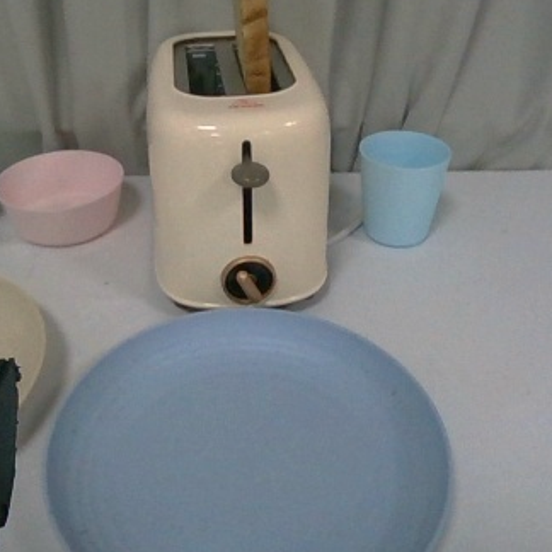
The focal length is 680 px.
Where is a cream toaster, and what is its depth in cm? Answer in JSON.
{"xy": [239, 159], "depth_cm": 44.6}
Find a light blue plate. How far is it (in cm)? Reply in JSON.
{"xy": [247, 459], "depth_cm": 39.9}
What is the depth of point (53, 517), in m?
0.34
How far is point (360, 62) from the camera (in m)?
0.65
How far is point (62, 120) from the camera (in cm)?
67.4
